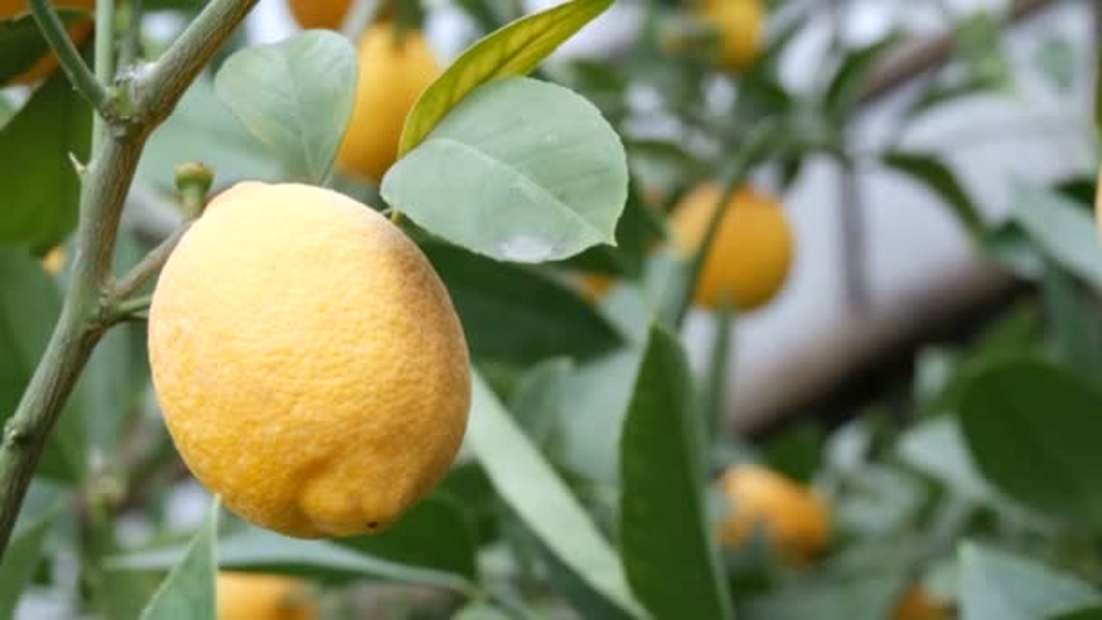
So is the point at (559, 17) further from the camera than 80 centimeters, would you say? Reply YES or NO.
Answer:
NO
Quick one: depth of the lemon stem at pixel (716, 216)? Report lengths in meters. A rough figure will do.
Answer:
The depth is 0.99 meters.
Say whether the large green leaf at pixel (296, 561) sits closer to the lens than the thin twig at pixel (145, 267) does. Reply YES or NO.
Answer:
NO
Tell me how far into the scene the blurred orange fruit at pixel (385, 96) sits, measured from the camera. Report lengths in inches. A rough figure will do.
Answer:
The blurred orange fruit at pixel (385, 96) sits about 41 inches away.
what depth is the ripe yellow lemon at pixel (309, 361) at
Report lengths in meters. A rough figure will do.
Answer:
The ripe yellow lemon at pixel (309, 361) sits about 0.58 meters away.
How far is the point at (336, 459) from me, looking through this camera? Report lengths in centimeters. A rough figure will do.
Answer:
The point at (336, 459) sits about 58 centimeters away.
